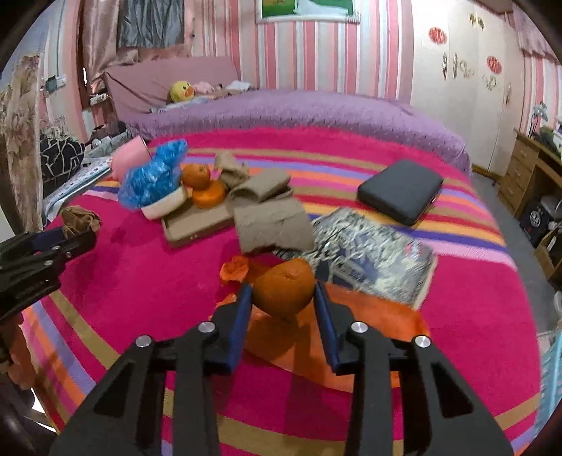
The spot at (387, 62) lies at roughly 71.3 inches from the camera.
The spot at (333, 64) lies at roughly 81.5 inches from the camera.
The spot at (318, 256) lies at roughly 6.4 inches from the camera.
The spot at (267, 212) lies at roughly 6.3 inches from the camera.
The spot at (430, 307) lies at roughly 5.2 inches from the camera.
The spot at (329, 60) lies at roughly 80.7 inches from the camera.
